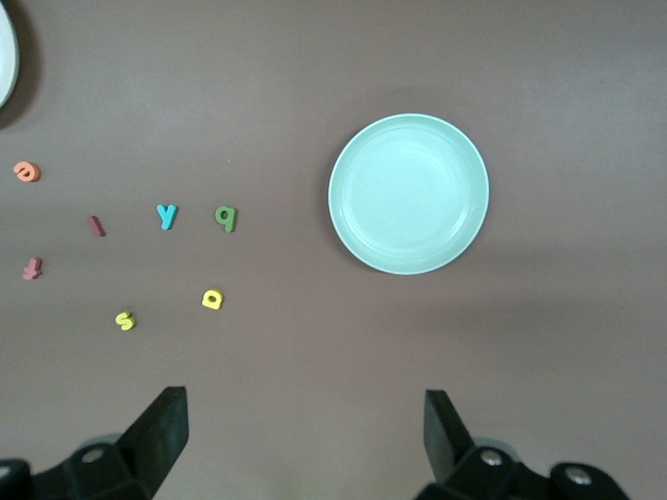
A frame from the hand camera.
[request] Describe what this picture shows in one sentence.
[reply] Small colorful letter pieces are scattered on a plain gray-brown surface near a round turquoise plate, with part of a white round object at the left edge and two black gripper fingers at the bottom.
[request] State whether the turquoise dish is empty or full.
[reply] Empty
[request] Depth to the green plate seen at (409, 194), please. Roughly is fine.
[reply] approximately 519 millimetres
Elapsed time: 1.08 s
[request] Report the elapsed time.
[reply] The elapsed time is 1.08 s.
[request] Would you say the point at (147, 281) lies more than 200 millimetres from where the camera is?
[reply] yes
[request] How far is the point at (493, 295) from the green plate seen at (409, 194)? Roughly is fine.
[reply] approximately 183 millimetres
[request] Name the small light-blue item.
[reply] A letter Y
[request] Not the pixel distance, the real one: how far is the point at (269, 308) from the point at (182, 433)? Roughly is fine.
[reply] approximately 418 millimetres
